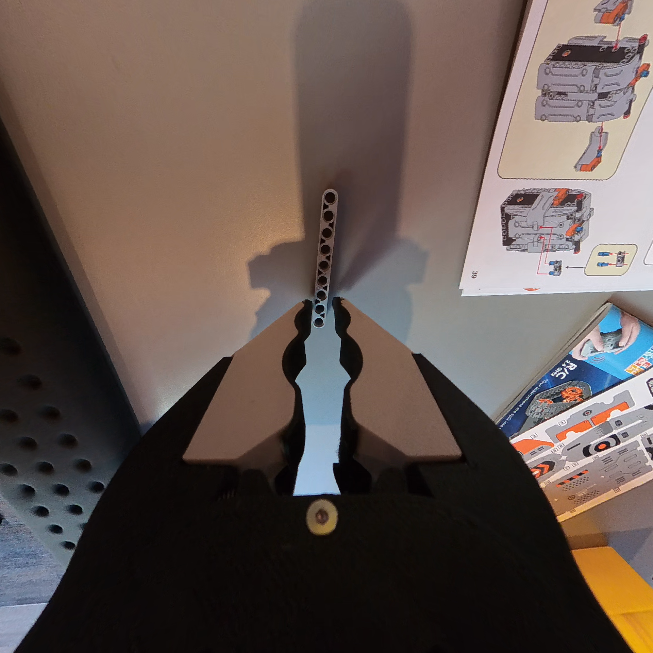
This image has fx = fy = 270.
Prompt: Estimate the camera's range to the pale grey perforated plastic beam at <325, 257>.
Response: 141 mm.

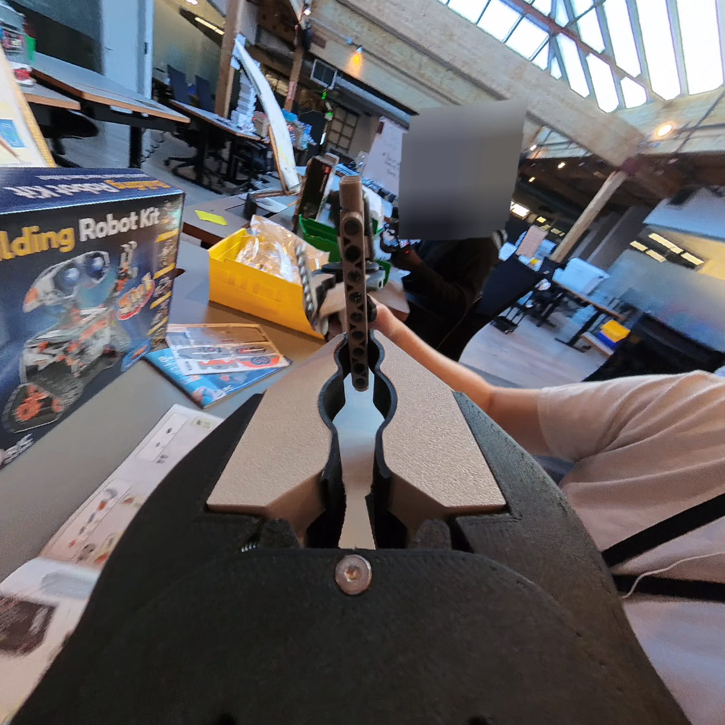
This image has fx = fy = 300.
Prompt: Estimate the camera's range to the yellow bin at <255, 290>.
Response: 597 mm.

